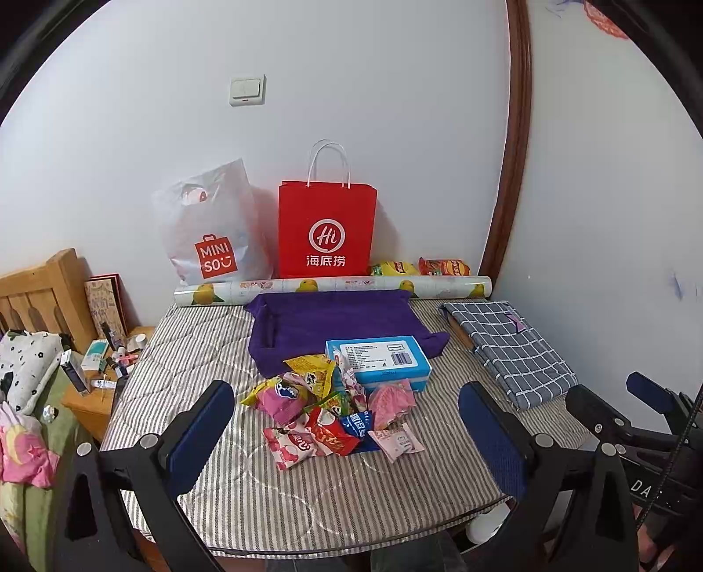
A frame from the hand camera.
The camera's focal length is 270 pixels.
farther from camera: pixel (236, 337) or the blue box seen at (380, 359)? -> pixel (236, 337)
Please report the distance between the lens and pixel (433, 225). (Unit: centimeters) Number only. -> 78.3
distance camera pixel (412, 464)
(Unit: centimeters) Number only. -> 31.4
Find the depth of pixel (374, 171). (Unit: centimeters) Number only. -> 66.6
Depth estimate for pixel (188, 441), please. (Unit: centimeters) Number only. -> 6.8
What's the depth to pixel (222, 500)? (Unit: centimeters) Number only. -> 23.7
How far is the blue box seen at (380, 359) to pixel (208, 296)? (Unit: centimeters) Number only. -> 41.8
